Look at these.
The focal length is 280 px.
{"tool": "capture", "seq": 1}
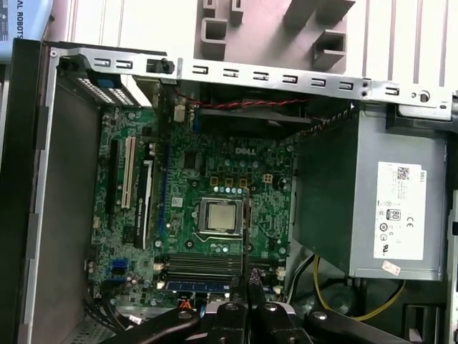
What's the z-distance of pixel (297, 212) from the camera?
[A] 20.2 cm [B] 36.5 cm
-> B
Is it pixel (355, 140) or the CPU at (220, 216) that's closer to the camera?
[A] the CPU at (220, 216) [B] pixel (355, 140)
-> B
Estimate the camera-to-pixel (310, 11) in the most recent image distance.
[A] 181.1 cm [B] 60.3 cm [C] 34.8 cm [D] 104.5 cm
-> C
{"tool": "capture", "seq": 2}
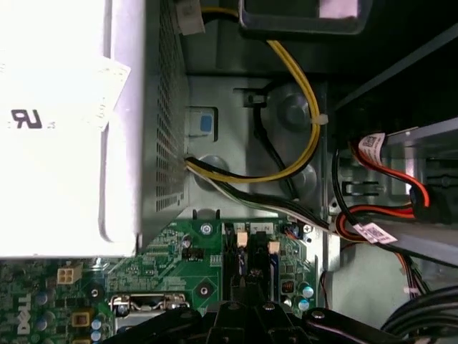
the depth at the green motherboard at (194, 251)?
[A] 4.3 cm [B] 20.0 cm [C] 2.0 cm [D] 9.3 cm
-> B
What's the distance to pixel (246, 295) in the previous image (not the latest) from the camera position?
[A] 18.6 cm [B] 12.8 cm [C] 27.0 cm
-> B
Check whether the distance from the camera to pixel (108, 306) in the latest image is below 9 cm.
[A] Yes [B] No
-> B
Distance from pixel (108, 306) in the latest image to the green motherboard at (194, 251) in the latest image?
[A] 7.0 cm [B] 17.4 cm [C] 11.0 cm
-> A
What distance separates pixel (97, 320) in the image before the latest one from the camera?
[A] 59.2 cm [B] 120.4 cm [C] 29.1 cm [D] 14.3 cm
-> C
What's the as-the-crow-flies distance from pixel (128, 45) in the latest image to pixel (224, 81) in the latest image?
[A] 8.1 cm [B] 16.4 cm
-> B
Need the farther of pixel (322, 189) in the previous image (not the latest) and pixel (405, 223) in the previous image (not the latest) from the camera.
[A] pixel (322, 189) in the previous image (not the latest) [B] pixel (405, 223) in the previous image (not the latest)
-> A
